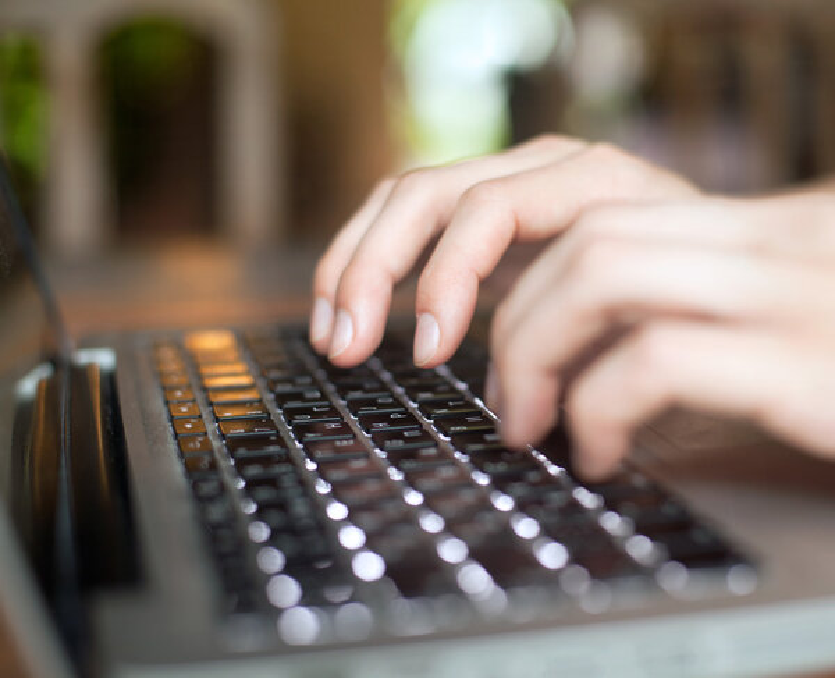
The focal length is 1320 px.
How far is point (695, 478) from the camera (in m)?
0.336
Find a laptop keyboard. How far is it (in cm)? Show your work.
Pixel: (404, 497)
Edge pixels: (174, 430), (746, 589)
Apparent size = √((746 - 174)² + (589 - 430)²) = 594 px
Physical size ≈ 14.5 cm
Distance from the camera = focal length · physical size / apparent size = 1320 · 14.5 / 594 = 32.2 cm
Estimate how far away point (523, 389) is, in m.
0.361
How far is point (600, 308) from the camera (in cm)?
35.6
